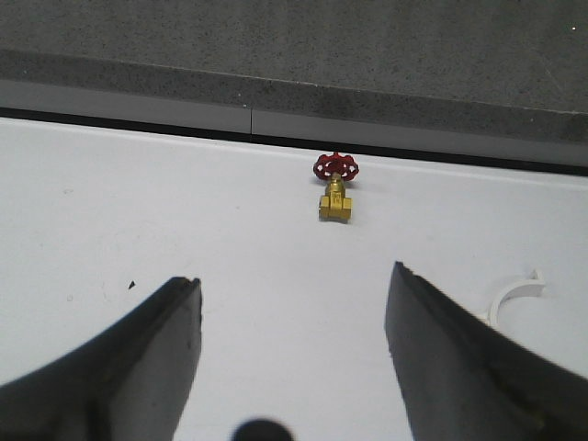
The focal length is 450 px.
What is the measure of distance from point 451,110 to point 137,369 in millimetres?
497

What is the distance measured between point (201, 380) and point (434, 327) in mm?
305

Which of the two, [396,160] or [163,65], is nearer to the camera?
[163,65]

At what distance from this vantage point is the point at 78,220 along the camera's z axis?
461 millimetres

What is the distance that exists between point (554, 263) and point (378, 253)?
0.185 m

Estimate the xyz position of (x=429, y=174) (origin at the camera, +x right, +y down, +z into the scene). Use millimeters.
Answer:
(167, -32, 559)

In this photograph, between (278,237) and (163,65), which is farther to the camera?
(163,65)

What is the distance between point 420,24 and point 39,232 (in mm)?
544

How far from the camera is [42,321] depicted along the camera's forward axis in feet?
1.248

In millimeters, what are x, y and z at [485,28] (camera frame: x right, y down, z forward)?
(269, -241, 641)

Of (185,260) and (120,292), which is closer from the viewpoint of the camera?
(120,292)

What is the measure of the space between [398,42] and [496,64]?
12.4 cm

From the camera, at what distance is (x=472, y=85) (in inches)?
20.53

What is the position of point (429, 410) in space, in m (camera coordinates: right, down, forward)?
(0.028, 0.043, 0.094)

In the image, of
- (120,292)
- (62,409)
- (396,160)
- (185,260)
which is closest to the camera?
(62,409)

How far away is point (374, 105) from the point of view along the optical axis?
20.43 inches

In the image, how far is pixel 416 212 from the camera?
1.674 ft

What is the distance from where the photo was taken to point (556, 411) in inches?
2.44

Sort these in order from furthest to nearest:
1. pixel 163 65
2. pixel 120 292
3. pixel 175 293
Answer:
1. pixel 163 65
2. pixel 120 292
3. pixel 175 293

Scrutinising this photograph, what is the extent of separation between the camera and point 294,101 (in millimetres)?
524

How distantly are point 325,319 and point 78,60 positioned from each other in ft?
1.277

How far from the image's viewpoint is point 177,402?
0.100 meters

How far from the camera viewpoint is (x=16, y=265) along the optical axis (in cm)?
41.7
